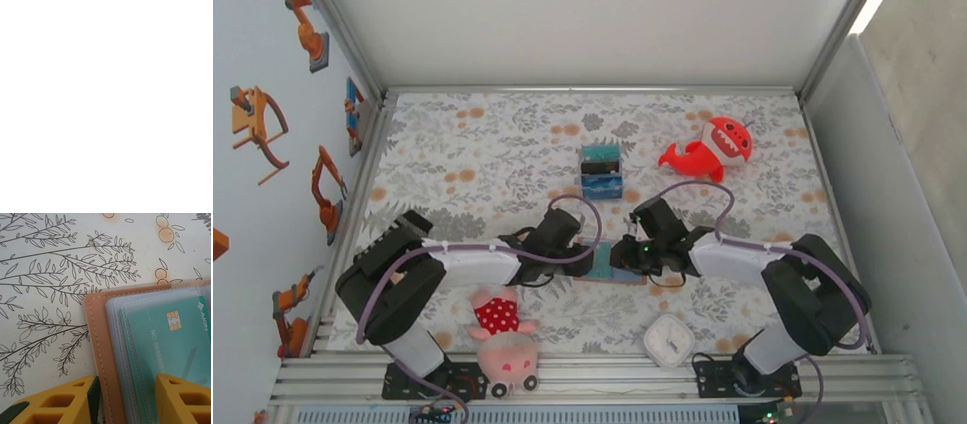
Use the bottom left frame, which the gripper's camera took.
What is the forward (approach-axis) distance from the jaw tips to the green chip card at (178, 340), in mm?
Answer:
19 mm
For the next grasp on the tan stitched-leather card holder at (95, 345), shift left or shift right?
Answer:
left
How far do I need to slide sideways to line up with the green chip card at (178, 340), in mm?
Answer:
right 31 mm
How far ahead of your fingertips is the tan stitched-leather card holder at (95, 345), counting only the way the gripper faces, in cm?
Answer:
1.2 cm
